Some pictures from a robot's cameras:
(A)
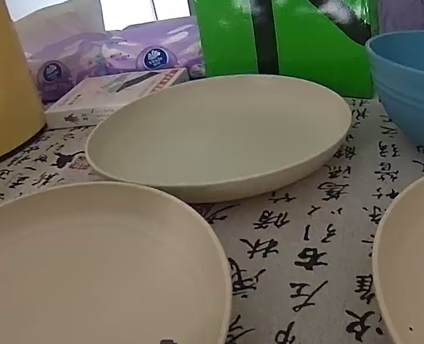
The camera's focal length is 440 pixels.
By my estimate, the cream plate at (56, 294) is 19.4 cm from the camera.
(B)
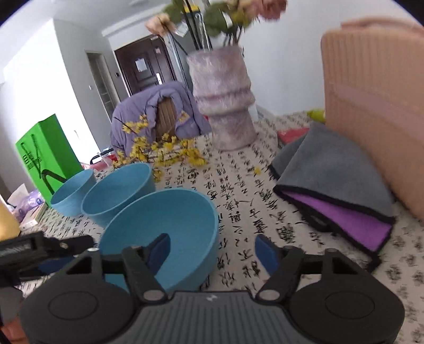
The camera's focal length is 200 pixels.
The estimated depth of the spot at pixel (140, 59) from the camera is 360.4 cm.
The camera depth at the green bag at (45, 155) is 41.9 cm.
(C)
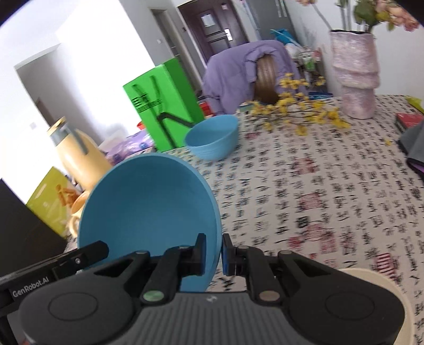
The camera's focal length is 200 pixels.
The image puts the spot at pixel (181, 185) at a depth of 17.9 cm.
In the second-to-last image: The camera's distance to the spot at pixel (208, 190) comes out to 34.9 cm.
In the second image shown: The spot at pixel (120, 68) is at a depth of 361.5 cm.
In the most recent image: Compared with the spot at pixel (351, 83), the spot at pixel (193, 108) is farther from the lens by 23.3 cm.
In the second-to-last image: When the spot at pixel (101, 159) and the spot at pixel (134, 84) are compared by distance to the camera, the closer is the spot at pixel (101, 159).
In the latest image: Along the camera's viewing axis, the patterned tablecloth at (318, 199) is 30.9 cm out.
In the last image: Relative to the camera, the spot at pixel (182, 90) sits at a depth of 51.5 cm.
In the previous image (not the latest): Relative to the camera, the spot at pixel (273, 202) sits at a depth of 28.3 cm.
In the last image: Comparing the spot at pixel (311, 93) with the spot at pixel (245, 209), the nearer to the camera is the spot at pixel (245, 209).
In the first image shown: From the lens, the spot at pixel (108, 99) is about 43.0 cm away.
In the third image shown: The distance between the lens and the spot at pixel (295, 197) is 33.2 cm.
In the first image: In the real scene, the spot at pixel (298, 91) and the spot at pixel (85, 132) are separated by 20.6 cm, point to point.
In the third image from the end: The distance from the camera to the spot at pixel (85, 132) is 42.1 cm.
